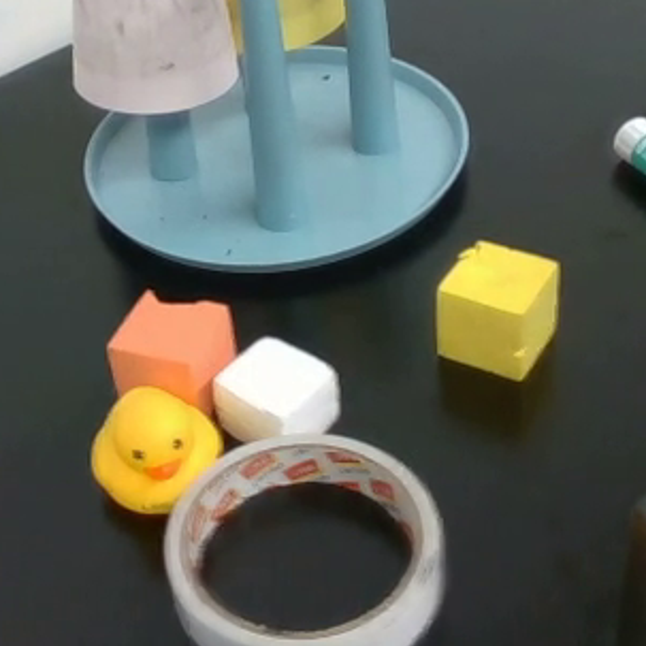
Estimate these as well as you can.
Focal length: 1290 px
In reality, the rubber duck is 40 millimeters wide.
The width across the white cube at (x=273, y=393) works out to 48 millimeters.
